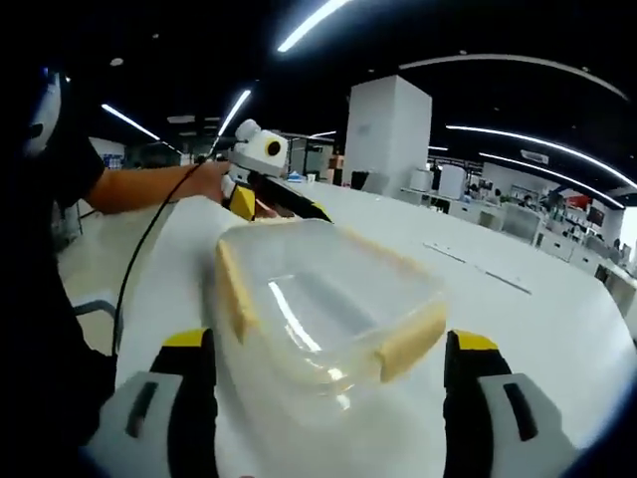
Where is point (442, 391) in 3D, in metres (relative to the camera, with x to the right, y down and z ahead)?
(0.094, 0.123, 0.123)

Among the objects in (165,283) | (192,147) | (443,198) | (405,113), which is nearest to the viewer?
(165,283)

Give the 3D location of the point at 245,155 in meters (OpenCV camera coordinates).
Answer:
(-0.116, -0.122, 0.260)

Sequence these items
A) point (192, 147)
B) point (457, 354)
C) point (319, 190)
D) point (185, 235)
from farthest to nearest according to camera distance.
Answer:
point (192, 147), point (319, 190), point (185, 235), point (457, 354)

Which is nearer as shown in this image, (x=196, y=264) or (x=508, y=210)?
(x=196, y=264)

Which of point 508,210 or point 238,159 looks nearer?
point 238,159

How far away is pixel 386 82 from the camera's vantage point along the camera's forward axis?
2524mm

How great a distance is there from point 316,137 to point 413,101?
3322mm

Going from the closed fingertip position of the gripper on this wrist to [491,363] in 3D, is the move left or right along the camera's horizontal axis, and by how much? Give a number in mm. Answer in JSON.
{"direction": "right", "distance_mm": 57}

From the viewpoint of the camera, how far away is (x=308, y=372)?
7.4 cm

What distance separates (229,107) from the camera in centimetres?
413.8

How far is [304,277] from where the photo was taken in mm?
295

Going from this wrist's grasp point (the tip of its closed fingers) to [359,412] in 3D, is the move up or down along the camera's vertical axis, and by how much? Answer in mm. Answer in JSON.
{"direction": "down", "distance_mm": 65}

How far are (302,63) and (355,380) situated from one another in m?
3.898

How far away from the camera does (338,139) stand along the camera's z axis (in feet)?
12.748

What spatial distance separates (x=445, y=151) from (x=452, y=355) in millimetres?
6644

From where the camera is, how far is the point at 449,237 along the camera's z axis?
22.50 inches

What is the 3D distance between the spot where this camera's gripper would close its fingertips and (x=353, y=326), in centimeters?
8.6

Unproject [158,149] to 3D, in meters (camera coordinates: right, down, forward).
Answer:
(-4.990, -2.741, 4.197)

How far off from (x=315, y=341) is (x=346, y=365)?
0.376 feet

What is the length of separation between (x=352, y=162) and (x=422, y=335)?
3.692 meters

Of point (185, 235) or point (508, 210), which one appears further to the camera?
point (508, 210)

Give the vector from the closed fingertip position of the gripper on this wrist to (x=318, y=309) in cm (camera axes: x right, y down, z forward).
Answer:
(-2.4, 1.9, 10.3)

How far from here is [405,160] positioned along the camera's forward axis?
9.685 feet

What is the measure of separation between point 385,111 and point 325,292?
3315 mm

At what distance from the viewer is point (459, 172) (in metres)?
2.043

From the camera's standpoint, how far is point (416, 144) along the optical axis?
9.798 feet
